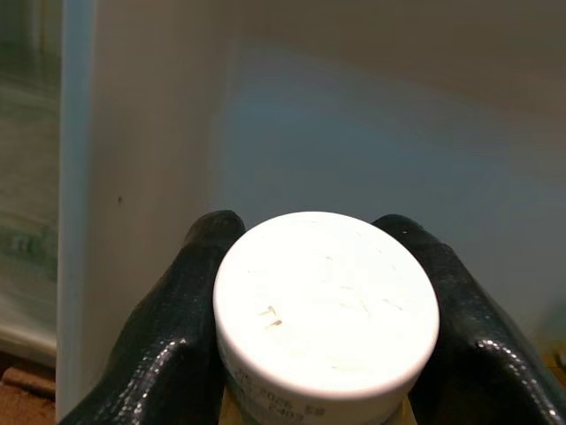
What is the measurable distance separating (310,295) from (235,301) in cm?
1.3

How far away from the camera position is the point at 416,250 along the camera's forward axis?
0.250 feet

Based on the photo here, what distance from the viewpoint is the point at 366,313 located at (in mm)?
59

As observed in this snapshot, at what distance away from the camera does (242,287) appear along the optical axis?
0.061 m

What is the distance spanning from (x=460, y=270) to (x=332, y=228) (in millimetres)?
26

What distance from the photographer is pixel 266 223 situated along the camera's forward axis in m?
0.072

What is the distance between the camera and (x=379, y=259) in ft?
0.217

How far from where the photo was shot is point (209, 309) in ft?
0.202

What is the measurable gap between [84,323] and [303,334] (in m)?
0.096

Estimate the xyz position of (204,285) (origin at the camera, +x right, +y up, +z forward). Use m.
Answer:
(-0.014, -0.014, 0.065)

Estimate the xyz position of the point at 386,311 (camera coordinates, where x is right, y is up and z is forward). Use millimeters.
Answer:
(17, -17, 60)

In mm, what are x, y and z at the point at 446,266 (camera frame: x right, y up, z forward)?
(32, -11, 70)

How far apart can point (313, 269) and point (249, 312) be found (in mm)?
14

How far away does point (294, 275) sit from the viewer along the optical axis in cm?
6.3

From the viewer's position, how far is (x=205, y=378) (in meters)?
0.060

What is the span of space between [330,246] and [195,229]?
0.034 m

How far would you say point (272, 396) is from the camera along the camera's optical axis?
0.054m
